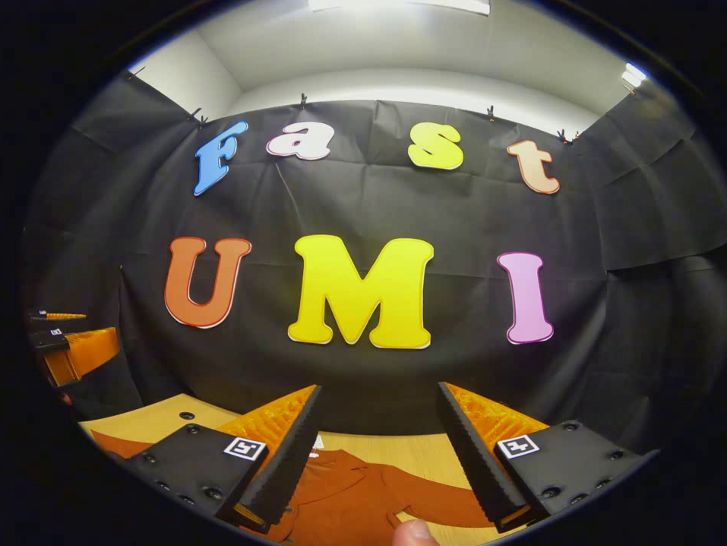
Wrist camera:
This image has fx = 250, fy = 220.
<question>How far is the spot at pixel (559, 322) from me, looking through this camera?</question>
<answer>54.3 cm</answer>
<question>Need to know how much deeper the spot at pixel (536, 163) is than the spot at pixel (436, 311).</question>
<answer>10.9 cm</answer>
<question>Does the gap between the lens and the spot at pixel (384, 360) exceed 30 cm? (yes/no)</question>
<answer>yes</answer>
